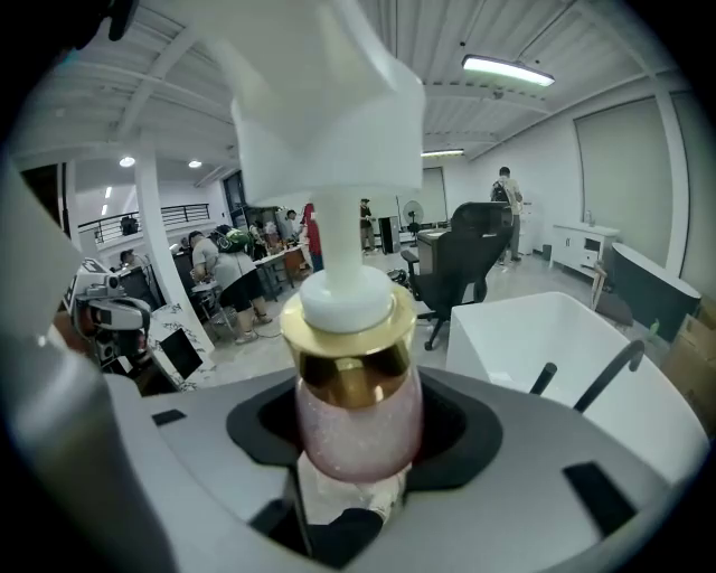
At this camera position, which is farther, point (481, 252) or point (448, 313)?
point (448, 313)

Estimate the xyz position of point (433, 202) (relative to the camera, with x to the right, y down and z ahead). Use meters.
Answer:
(2.530, -2.912, 5.259)

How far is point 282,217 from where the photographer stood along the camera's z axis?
593.1 centimetres

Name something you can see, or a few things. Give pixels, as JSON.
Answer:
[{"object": "pink glittery bottle", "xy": [358, 431]}]

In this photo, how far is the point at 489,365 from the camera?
0.437 metres

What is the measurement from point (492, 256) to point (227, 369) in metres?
2.437

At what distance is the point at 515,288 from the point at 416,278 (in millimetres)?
1530

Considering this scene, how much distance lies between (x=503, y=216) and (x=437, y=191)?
5611mm

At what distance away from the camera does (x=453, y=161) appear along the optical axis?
4.487 meters

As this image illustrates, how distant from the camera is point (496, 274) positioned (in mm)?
2197

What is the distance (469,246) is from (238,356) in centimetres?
229.7

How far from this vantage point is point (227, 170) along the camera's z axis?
512.9 cm

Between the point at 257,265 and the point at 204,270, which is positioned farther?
the point at 257,265

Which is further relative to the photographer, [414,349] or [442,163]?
[442,163]

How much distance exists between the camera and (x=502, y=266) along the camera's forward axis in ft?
7.808

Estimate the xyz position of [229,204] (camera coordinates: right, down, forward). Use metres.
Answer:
(-5.926, -3.707, 6.118)

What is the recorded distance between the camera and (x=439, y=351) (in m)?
1.219

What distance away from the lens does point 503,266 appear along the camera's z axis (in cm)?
238.8
